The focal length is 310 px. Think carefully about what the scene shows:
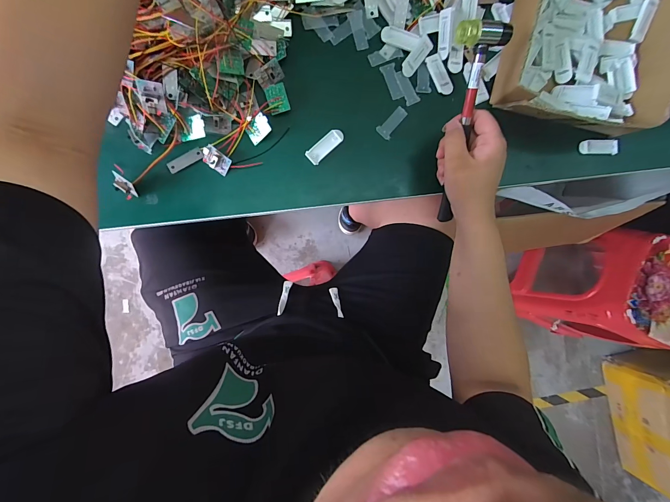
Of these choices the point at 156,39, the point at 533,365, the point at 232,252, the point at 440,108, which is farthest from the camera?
the point at 533,365

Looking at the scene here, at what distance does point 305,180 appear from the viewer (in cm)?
42.5

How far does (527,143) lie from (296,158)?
0.37 metres

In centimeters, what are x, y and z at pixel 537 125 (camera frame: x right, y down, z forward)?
(30.9, -19.2, 47.6)

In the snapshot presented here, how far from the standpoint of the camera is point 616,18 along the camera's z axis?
43.7cm

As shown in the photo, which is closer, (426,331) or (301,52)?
(301,52)

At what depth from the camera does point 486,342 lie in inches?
16.04

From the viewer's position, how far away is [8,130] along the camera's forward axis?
0.621ft

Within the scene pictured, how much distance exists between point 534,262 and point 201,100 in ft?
3.67

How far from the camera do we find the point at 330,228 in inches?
46.01

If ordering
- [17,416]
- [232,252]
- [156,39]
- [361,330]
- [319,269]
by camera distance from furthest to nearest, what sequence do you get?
[319,269]
[232,252]
[361,330]
[156,39]
[17,416]

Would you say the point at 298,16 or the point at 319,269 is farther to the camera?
the point at 319,269

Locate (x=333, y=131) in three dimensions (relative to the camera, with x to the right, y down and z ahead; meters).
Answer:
(-0.002, -0.162, 0.420)

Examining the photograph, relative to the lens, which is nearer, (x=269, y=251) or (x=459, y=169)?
(x=459, y=169)

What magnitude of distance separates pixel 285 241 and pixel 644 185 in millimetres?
973

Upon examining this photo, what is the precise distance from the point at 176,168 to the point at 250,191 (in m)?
0.10

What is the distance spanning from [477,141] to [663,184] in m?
0.52

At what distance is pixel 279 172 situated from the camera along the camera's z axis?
0.42 metres

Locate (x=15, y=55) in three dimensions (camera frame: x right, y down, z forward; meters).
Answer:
(-0.194, -0.118, 0.188)

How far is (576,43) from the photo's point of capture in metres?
0.42

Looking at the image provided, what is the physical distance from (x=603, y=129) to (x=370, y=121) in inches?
12.34

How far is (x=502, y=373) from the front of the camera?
1.315ft

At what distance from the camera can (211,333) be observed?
1.716ft
